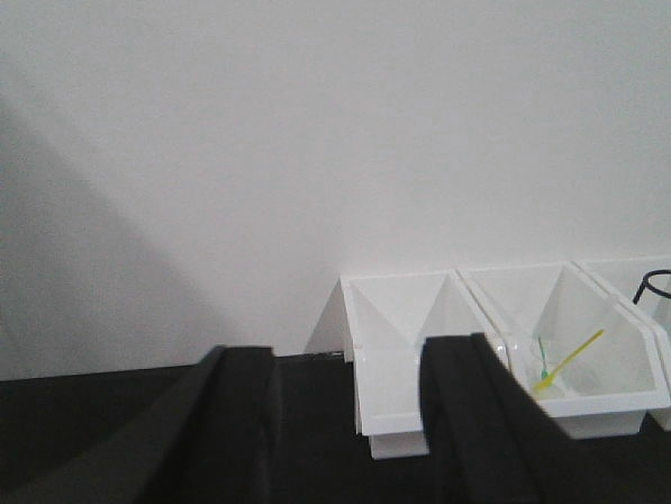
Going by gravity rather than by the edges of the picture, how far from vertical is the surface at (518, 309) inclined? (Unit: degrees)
5

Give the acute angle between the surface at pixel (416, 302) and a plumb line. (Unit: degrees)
3

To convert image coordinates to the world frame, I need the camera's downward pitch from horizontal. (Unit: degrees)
23

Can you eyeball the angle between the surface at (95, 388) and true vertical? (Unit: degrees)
90

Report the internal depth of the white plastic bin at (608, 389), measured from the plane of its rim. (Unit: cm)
10

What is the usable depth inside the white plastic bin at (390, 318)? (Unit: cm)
11

